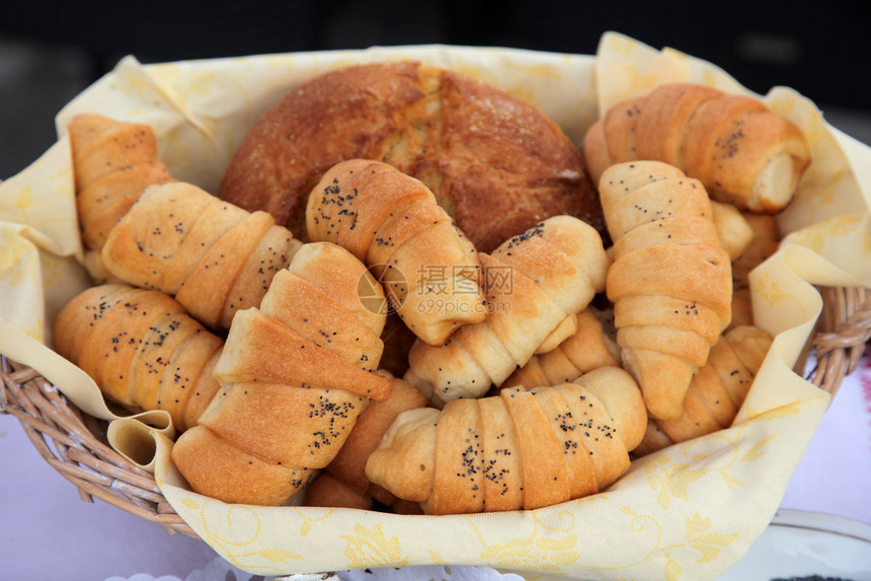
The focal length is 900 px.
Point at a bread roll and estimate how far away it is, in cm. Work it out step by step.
Location: (513, 446)
Edges: (368, 477), (645, 420)
Size in pixels = sqrt((645 - 368)**2 + (477 - 420)**2) = 283 px
Actual size ~ 12.3 cm
Distance from the camera = focal length * actual size / size in pixels = 900 * 12.3 / 283 = 39.1 cm
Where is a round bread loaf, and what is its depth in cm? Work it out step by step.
Location: (419, 143)
Edges: (249, 134), (583, 167)
Size in pixels = sqrt((583 - 249)**2 + (167 - 134)**2) = 336 px
Actual size ~ 18.3 cm
Distance from the camera = focal length * actual size / size in pixels = 900 * 18.3 / 336 = 49.0 cm
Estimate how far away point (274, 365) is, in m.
0.379
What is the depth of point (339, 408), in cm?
39.2
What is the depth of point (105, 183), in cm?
47.5
